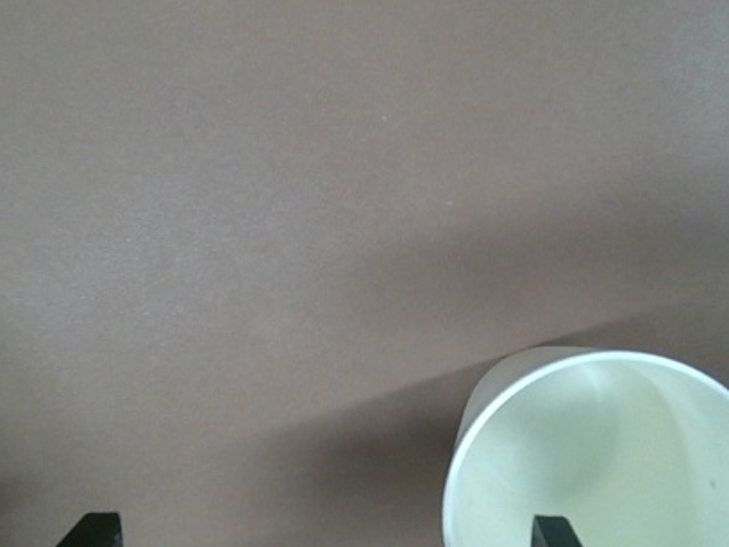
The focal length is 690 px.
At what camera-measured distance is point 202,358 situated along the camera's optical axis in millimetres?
244

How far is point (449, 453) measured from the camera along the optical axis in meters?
0.238

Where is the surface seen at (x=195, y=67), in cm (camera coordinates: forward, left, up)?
(24.1, 5.8, 7.1)

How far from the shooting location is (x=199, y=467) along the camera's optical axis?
245 mm

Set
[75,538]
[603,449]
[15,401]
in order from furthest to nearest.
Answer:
1. [15,401]
2. [603,449]
3. [75,538]

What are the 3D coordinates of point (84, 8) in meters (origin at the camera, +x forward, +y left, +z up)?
(0.243, 0.098, 0.092)

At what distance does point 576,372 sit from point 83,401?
0.568ft

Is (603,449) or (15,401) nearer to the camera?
(603,449)

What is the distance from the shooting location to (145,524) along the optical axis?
247mm

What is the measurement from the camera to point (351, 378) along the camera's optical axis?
24.0 cm

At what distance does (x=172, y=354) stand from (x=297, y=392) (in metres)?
0.046

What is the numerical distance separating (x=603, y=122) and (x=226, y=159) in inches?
5.06

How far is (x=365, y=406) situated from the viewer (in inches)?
9.44

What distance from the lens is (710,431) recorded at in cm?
17.8

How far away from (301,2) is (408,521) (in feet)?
0.599

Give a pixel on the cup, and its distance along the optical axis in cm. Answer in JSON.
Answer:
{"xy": [651, 472], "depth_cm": 20.8}

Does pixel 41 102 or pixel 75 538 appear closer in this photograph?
pixel 75 538

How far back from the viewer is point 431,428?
23.8 cm
